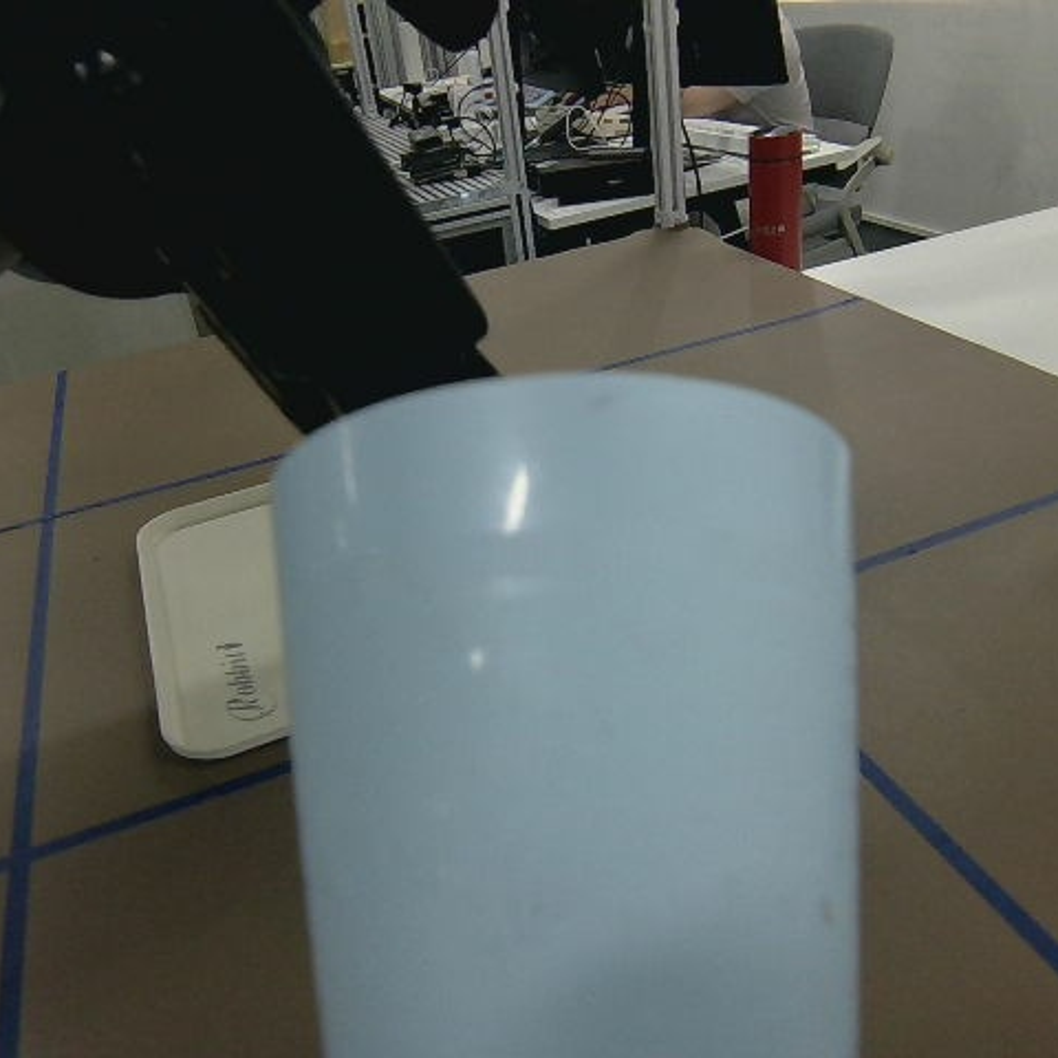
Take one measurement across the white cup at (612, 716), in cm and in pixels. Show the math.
Real size ≈ 8.2 cm
Edges: (292, 720), (854, 714)
Apparent size = √((854 - 292)² + (720 - 714)²) = 562 px
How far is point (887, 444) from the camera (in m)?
0.776
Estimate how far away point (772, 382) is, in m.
0.901
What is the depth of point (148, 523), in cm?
79.8
